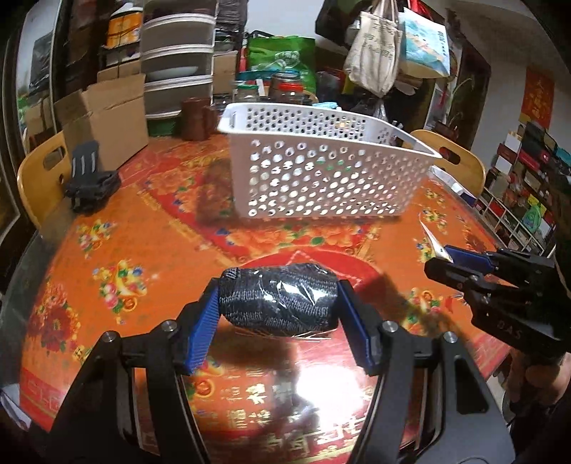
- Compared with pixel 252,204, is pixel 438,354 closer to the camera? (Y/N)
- Y
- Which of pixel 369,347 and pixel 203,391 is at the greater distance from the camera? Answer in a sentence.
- I think pixel 203,391.
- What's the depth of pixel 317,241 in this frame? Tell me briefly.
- Depth: 27.2 cm.
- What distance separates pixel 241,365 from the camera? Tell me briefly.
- About 15.0 cm from the camera.
